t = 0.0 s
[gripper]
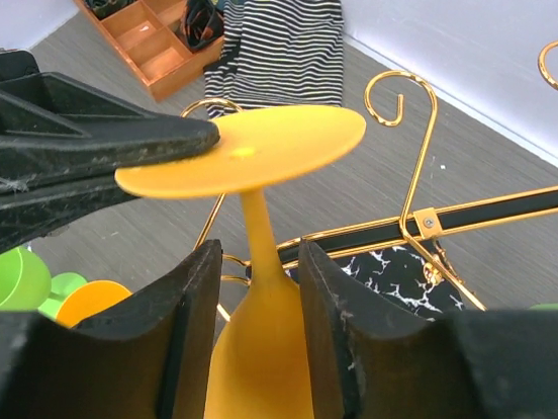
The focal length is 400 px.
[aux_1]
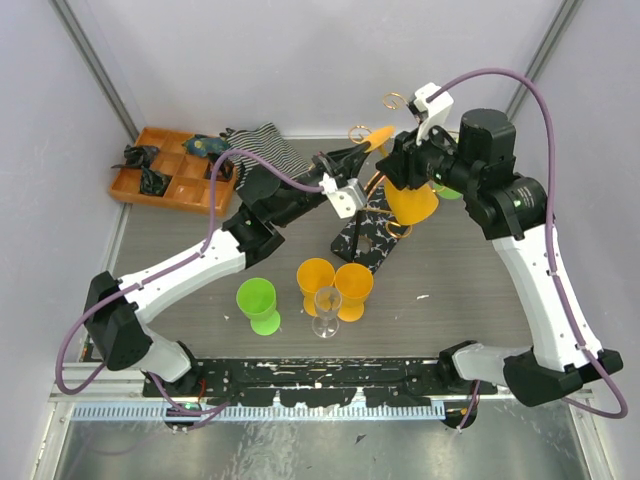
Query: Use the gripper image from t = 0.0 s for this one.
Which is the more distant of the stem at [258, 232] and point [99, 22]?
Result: Point [99, 22] lies farther out.
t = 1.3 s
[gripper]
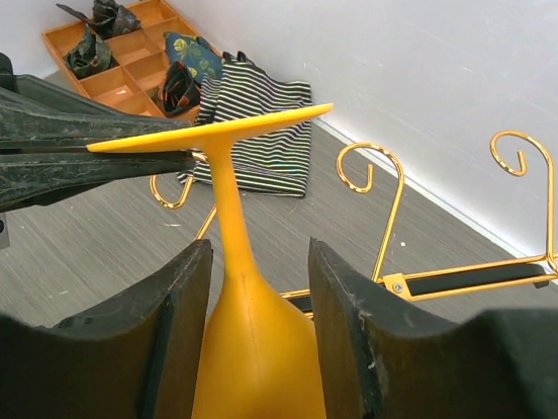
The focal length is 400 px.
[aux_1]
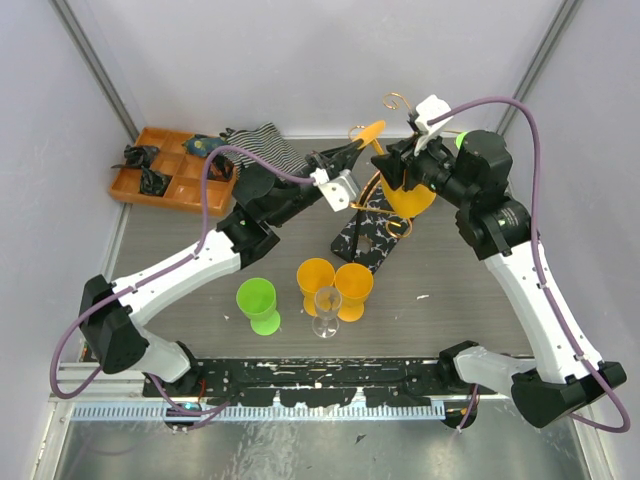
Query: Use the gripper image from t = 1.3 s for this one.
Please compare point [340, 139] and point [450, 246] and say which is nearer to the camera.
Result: That would be point [450, 246].
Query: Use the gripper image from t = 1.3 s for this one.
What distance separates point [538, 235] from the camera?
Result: Approximately 614 mm.
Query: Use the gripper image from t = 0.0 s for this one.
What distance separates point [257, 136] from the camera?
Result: It's about 135 mm away.
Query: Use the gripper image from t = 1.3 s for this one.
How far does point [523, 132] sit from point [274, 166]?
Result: It's about 358 mm.
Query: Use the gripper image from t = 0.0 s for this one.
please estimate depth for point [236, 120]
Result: Point [236, 120] sits about 155 mm away.
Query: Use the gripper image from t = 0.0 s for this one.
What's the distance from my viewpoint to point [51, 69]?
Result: 690 mm.
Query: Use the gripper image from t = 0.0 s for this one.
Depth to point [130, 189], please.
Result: It's about 106 mm away.
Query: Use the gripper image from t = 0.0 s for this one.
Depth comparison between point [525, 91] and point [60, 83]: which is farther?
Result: Point [525, 91] is more distant.
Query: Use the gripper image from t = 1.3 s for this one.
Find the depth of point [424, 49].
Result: The camera is 549 mm from point [424, 49].
